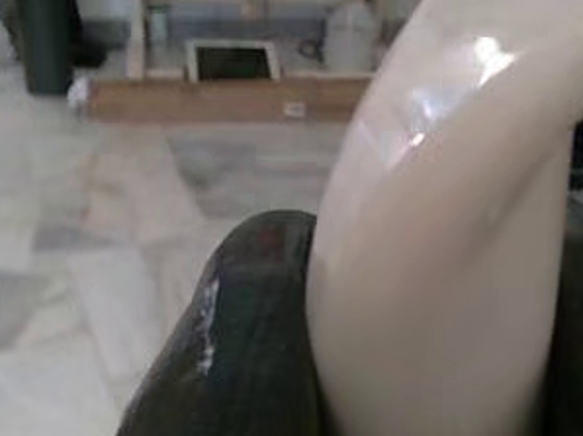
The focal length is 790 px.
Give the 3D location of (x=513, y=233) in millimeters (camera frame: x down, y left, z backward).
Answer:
(1, -16, -57)

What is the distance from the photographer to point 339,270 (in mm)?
61

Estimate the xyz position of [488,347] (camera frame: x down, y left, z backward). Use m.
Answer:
(0.010, -0.015, -0.060)

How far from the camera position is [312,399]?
0.063m

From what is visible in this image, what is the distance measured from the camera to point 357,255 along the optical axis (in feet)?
0.195

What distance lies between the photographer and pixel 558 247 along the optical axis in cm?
6.0

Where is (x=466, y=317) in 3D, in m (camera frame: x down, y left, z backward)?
(0.007, -0.013, -0.059)

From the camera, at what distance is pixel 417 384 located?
0.200 feet

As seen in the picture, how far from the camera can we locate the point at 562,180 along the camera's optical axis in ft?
0.199

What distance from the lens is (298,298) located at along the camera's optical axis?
69mm

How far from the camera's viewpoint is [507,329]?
60 millimetres

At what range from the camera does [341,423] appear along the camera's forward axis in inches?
2.57
